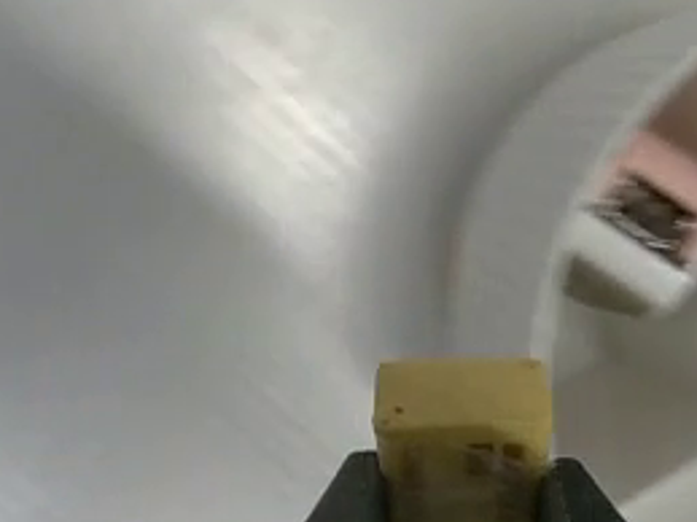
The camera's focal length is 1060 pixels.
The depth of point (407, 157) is 28 cm.
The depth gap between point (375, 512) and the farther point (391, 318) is 17 cm.
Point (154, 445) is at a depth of 28 cm.
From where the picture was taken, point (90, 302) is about 27 cm away.
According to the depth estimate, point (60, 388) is 27 cm from the camera.
